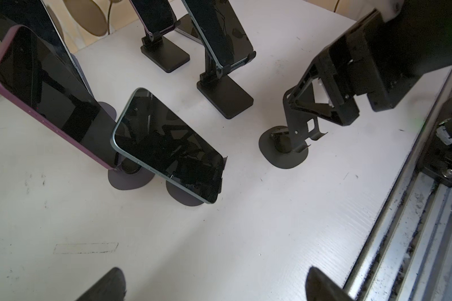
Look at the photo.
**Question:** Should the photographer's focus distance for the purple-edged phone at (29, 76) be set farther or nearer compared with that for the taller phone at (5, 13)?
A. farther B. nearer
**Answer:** B.

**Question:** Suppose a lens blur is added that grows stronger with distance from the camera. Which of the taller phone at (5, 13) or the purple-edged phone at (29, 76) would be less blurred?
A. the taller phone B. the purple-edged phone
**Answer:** B.

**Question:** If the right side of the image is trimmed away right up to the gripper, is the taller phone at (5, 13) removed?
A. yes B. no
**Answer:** B.

